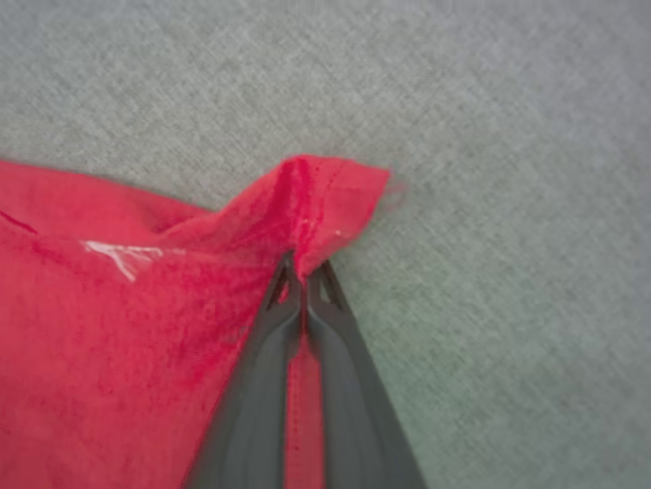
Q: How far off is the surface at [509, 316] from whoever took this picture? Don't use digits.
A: One hundred five millimetres
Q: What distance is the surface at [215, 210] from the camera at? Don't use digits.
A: Ninety-three millimetres
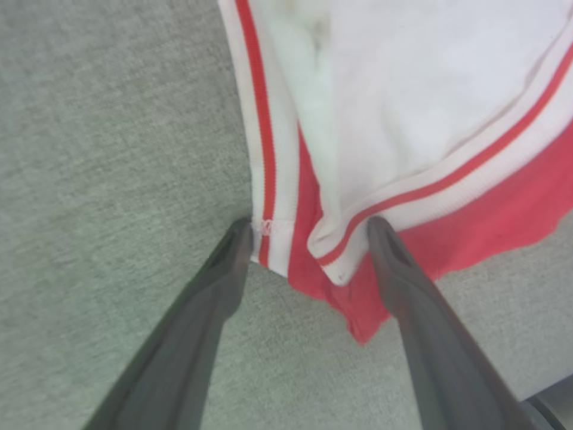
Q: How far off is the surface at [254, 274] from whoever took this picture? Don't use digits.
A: One hundred three millimetres
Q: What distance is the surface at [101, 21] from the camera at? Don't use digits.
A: Eighty millimetres
